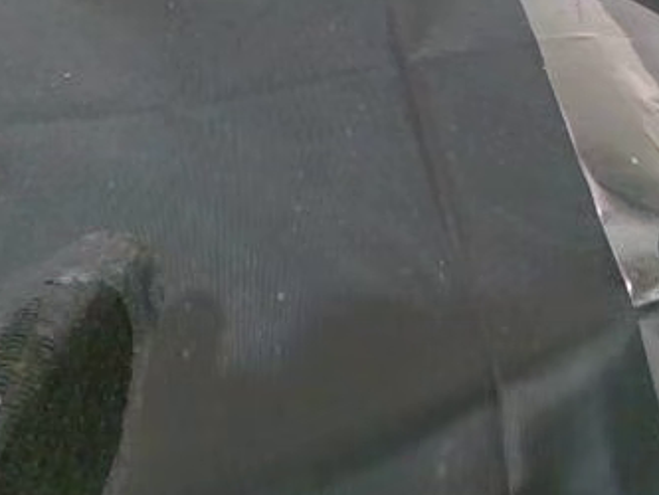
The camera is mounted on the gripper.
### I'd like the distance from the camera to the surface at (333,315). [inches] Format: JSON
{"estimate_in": 6.2}

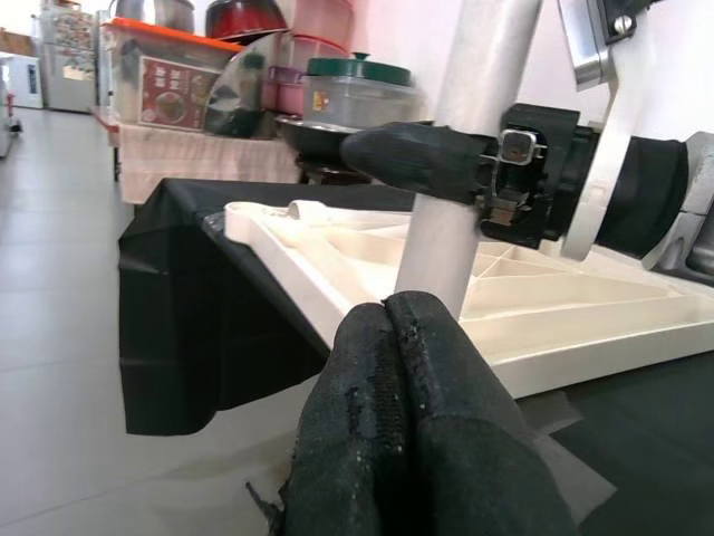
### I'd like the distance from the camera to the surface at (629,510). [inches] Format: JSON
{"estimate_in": 9.6}

